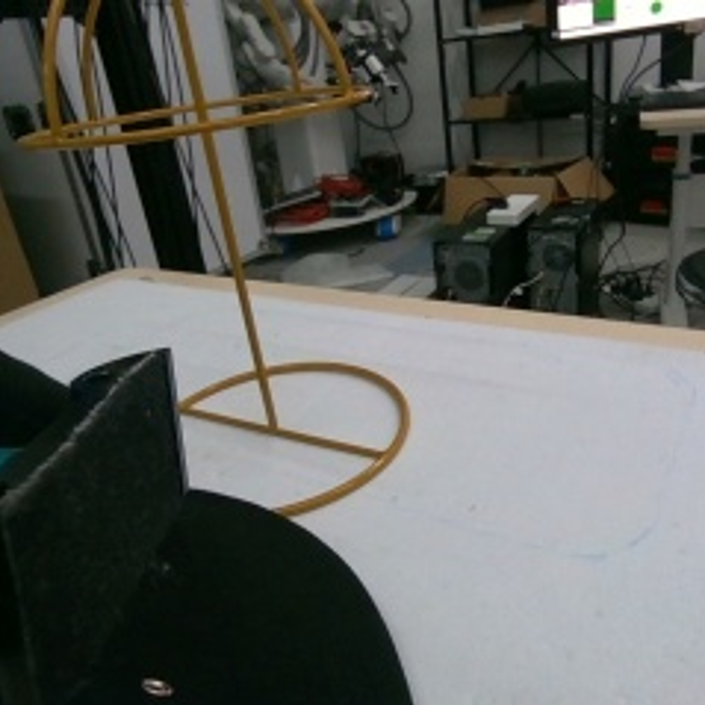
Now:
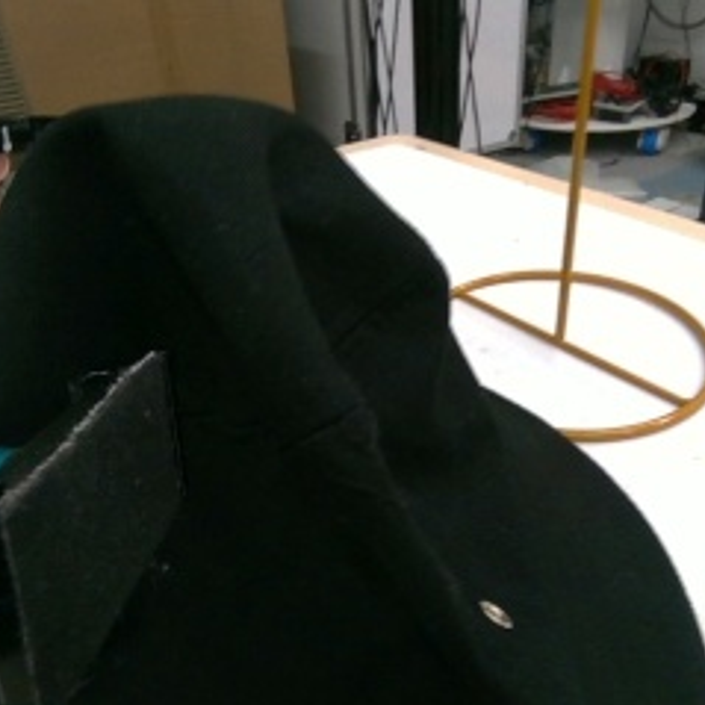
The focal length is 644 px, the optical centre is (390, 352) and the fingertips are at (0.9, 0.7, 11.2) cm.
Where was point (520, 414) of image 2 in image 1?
[234, 505]
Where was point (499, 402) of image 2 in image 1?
[213, 499]
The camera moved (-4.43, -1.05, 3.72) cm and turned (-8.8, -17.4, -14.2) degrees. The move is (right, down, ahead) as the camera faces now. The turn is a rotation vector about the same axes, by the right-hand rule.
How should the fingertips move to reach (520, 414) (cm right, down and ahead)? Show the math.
Same point in image 1: (234, 505)
Lens distortion: small
Corrected for the turn = (234, 505) rotated by (8.8, 17.4, 14.2) degrees = (413, 384)
Disparity in x = 413 - 520 = -107 px
Pixels from centre = 413 - 390 = 23 px
Depth = (focal length * move right - pixels from centre * move ahead) / disparity = (644 * (-4.43) - 23 * 3.72) / (-107) = (-2852.92 - 85.56) / (-107) = -2938.48 / (-107) = 27.5 cm
Right of the camera = (x - centre x) * depth / focal length = (520 - 390) * 27.5 / 644 = 5.6 cm
Down from the camera = (y - centre y) * depth / focal length = (414 - 352) * 27.5 / 644 = 2.6 cm
From the fingertips = (right, down, depth) - fingertips = (5.6, 2.6, 27.5) - (0.9, 0.7, 11.2) = (4.7, 1.9, 16.3) cm
Would closing now pinch that exact spot? no
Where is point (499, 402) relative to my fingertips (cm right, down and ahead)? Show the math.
Same point in image 1: (213, 499)
Lens distortion: small
Corrected for the turn = (213, 499) rotated by (8.8, 17.4, 14.2) degrees = (396, 373)
Disparity in x = 396 - 499 = -103 px
Pixels from centre = 396 - 390 = 6 px
Depth = (focal length * move right - pixels from centre * move ahead) / disparity = (644 * (-4.43) - 6 * 3.72) / (-103) = (-2852.92 - 22.32) / (-103) = -2875.24 / (-103) = 27.9 cm
Right of the camera = (x - centre x) * depth / focal length = (499 - 390) * 27.9 / 644 = 4.7 cm
Down from the camera = (y - centre y) * depth / focal length = (402 - 352) * 27.9 / 644 = 2.2 cm
From the fingertips = (right, down, depth) - fingertips = (4.7, 2.2, 27.9) - (0.9, 0.7, 11.2) = (3.8, 1.5, 16.7) cm
Would closing now pinch that exact spot? no
